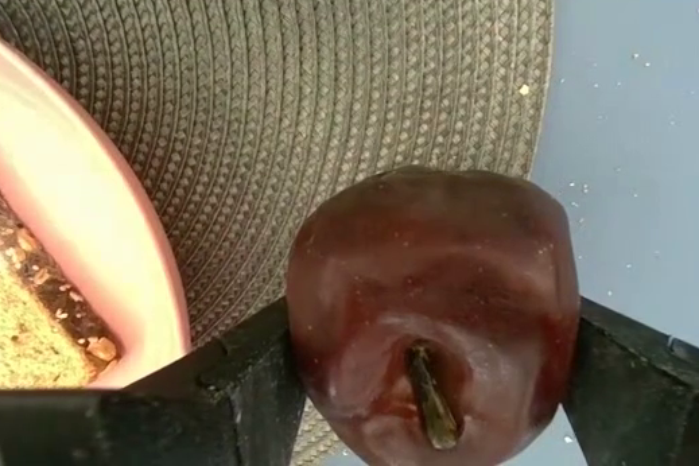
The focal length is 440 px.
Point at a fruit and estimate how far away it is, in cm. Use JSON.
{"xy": [433, 290], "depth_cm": 6.8}
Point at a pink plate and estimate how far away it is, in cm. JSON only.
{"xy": [55, 167], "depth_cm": 13.1}
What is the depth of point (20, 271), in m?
0.132
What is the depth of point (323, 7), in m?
0.125
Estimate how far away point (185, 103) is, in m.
0.133
